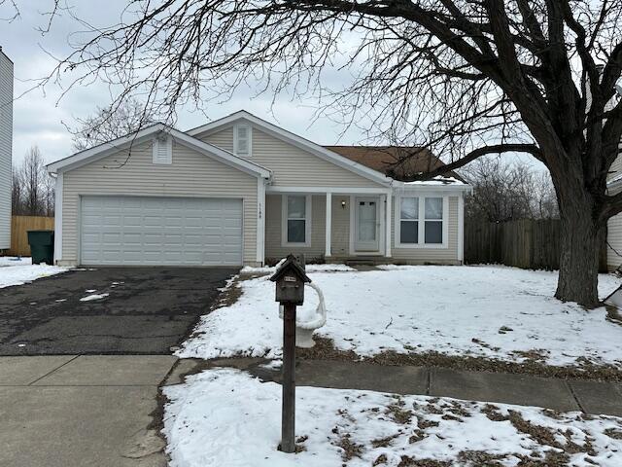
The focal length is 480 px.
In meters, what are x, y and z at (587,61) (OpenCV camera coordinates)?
(4.62, -2.87, 7.94)

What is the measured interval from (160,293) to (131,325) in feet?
9.28

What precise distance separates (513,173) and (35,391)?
124ft

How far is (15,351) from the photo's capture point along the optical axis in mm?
6020

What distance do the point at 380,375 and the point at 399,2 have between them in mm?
5025

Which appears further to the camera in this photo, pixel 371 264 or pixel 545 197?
pixel 545 197

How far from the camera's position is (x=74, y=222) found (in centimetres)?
1466

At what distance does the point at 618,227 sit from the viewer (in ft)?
50.5

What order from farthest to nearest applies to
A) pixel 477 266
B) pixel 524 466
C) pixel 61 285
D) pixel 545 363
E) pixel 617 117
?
pixel 477 266 → pixel 61 285 → pixel 617 117 → pixel 545 363 → pixel 524 466

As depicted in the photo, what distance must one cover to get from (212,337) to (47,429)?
282cm

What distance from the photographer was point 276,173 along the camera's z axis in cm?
1688

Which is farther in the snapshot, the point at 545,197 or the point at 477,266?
the point at 545,197

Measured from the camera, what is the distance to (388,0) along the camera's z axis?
256 inches

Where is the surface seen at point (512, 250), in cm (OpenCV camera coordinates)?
(740, 62, 1744)

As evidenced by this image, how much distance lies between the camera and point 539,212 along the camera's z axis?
132ft

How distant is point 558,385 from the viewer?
492 cm

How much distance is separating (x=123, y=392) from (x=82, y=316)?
12.5ft

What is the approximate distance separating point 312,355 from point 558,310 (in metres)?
4.16

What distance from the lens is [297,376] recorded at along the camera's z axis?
5070 mm

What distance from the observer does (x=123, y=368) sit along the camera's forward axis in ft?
17.7

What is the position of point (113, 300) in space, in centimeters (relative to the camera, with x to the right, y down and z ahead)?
(-386, 130, 928)

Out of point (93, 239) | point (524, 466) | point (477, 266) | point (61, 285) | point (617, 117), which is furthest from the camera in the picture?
point (477, 266)
